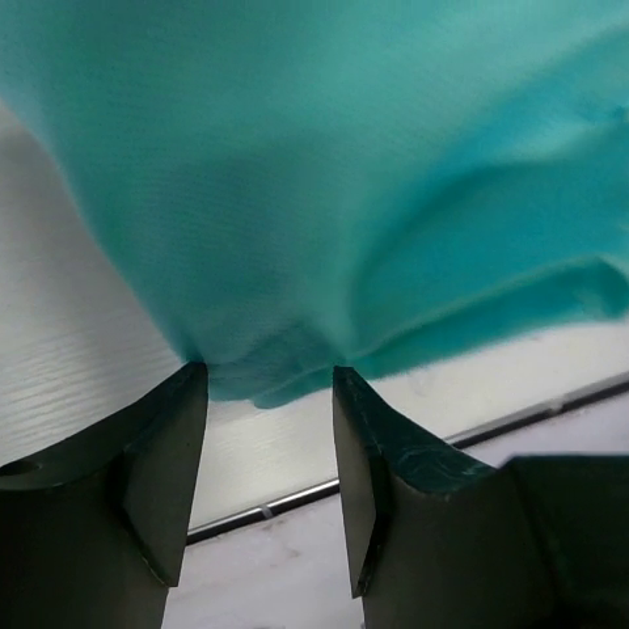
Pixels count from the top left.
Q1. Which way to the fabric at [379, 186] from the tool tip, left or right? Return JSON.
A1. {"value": "right"}

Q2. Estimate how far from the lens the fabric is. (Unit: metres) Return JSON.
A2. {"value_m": 0.12}

